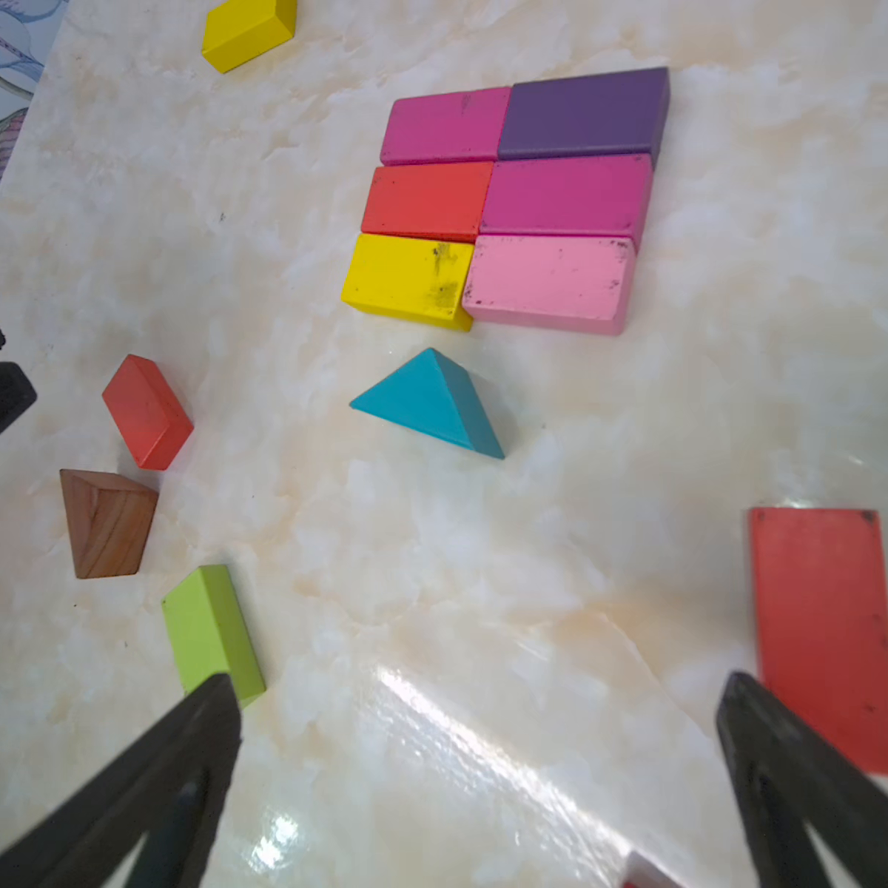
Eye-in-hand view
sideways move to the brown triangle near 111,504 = 18.7 centimeters to the left
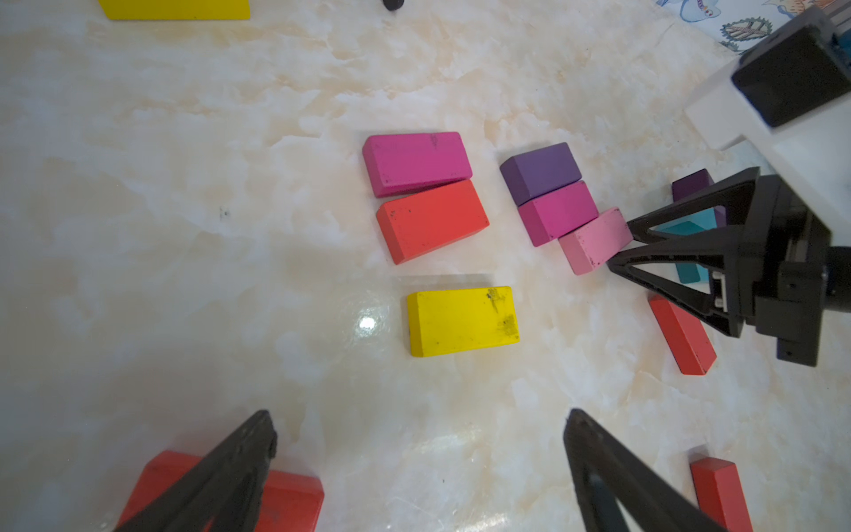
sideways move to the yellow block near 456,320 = 1.8 centimeters to the right
